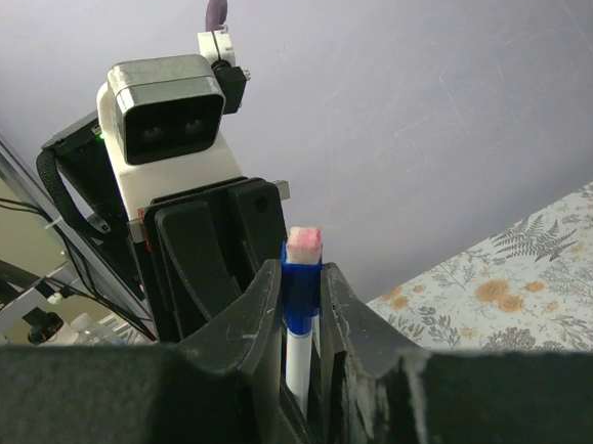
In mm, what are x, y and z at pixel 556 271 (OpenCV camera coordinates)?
(335, 64, 561)

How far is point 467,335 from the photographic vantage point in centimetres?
55.6

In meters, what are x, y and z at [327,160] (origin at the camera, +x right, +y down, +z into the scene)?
(0.049, -0.098, 0.700)

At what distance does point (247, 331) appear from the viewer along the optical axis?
8.7 centimetres

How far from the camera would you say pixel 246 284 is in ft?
0.672

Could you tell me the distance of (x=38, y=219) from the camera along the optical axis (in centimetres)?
69.4

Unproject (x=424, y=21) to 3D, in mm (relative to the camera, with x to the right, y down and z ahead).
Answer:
(186, -290, 632)

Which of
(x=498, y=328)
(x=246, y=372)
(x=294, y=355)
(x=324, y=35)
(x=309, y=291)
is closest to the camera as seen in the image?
(x=246, y=372)

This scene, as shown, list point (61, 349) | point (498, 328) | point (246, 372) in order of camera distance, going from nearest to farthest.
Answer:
point (61, 349), point (246, 372), point (498, 328)

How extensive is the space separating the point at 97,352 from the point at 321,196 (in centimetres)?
69.1

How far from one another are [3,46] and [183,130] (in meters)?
0.607

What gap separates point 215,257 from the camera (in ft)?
0.621

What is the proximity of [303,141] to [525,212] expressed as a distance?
381 mm

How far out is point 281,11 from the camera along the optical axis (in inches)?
24.49

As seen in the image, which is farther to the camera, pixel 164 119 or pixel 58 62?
pixel 58 62

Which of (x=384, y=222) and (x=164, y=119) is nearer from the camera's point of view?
(x=164, y=119)

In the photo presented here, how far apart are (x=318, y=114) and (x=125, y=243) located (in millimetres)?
436

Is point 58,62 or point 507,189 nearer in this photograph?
point 58,62

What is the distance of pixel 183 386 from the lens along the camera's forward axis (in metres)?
0.040

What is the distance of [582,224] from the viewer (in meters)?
0.606

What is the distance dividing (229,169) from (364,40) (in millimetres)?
500

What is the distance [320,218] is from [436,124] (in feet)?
0.778

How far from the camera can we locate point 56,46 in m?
0.629
